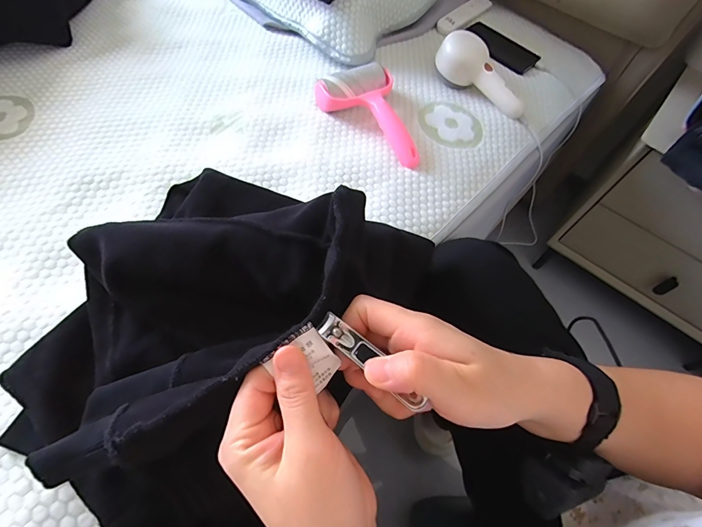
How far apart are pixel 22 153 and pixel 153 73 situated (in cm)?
22.6

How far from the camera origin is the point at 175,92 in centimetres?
56.0

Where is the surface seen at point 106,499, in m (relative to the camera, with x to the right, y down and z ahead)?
(-0.183, 0.176, 0.269)

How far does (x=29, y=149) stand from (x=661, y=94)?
1152mm

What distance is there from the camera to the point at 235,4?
0.704 meters

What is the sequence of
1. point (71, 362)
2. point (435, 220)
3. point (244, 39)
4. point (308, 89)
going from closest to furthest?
point (71, 362)
point (435, 220)
point (308, 89)
point (244, 39)

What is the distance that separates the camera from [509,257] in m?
0.440

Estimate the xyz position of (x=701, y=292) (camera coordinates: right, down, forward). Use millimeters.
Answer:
(717, 60, 737)

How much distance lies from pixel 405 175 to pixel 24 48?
0.650 metres

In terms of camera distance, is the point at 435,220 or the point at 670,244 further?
the point at 670,244

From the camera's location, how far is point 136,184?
1.498 ft

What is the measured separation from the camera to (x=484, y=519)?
0.470m

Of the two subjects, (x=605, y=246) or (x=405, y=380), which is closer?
(x=405, y=380)

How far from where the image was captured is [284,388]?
193mm

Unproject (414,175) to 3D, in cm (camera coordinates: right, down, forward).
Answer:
(8.8, -12.1, 50.0)

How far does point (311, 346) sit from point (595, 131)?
1.048 metres

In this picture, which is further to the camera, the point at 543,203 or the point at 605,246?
the point at 543,203

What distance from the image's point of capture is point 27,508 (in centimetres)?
27.3

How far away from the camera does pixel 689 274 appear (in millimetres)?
728

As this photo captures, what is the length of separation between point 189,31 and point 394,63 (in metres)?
0.374

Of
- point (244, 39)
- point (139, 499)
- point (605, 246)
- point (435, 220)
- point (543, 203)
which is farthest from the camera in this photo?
point (543, 203)

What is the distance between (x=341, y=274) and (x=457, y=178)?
0.340 m

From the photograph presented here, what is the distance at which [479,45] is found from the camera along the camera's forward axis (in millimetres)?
583
